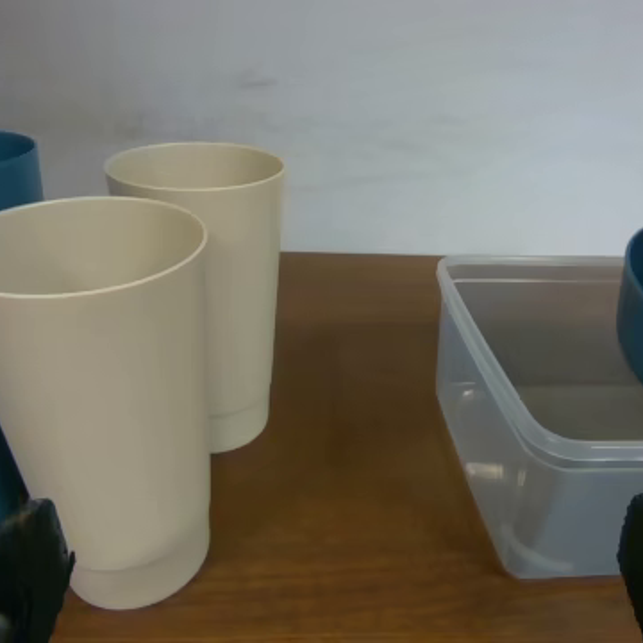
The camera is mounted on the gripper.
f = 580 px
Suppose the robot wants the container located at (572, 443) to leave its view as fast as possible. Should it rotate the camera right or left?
left

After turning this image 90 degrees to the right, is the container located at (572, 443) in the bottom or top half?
bottom

